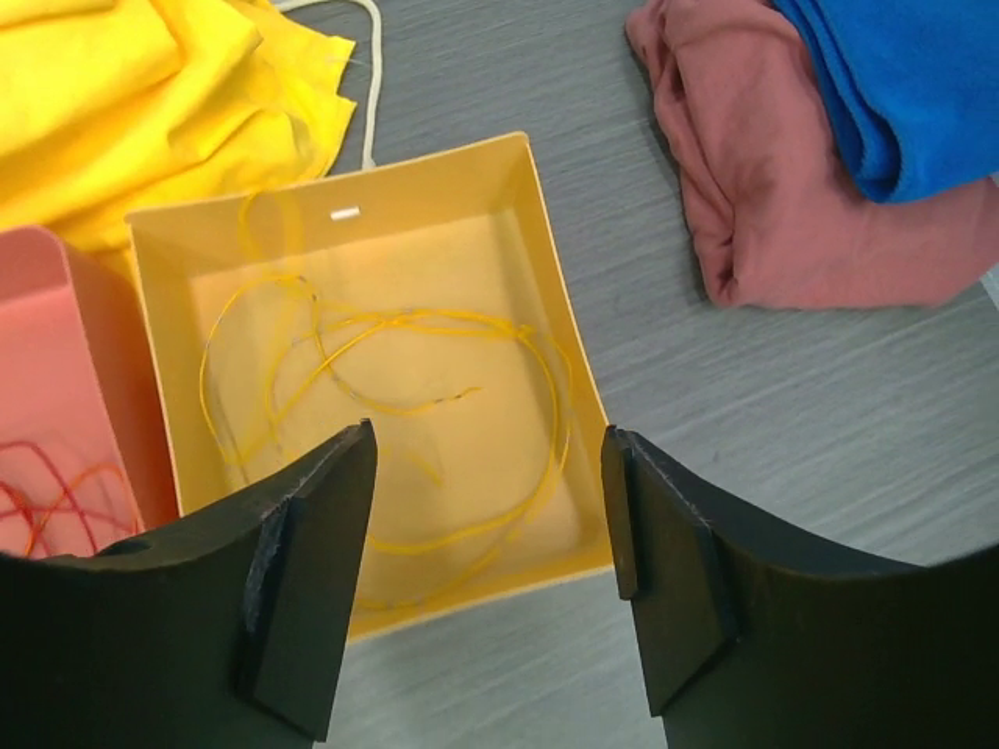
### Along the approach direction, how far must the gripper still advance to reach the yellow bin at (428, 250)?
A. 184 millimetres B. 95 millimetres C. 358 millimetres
A.

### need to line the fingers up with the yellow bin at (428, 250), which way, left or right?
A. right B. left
B.

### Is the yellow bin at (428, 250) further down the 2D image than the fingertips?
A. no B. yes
A.

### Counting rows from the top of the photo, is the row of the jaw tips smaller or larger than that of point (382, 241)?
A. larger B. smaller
A.

